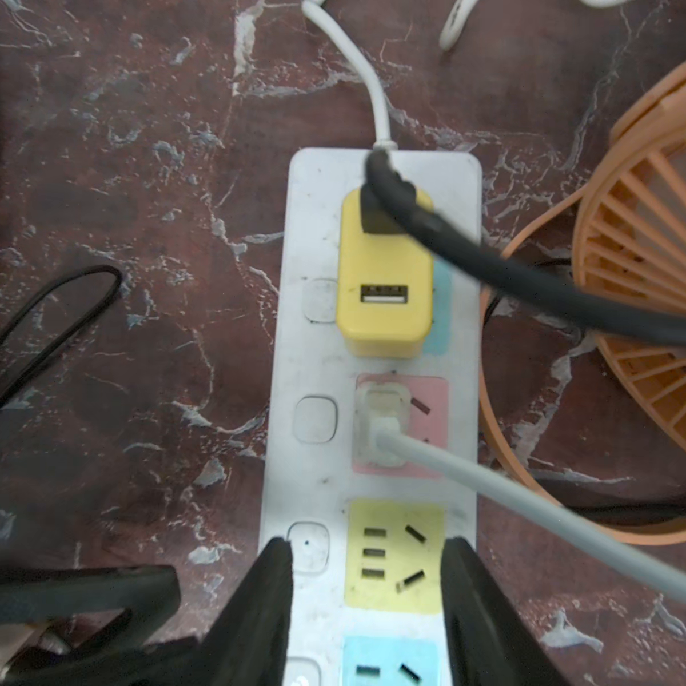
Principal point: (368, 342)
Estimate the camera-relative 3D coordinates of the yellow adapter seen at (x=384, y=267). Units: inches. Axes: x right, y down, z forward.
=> 0.2, -0.7, 4.0
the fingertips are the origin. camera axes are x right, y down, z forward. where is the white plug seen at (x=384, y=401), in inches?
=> 0.2, -1.1, 1.9
